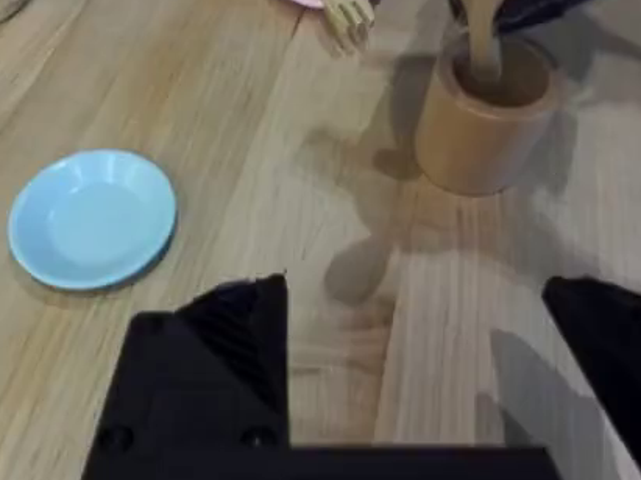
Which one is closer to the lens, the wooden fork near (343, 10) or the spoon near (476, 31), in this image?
The spoon is nearer the lens.
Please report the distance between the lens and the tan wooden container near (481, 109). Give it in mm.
The depth is 253 mm.
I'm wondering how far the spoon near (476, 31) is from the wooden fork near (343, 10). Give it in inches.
5.3 in or so.
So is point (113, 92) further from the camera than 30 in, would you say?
No.
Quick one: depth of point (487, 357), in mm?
The camera is 255 mm from point (487, 357).
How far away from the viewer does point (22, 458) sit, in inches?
It's 8.8 in away.
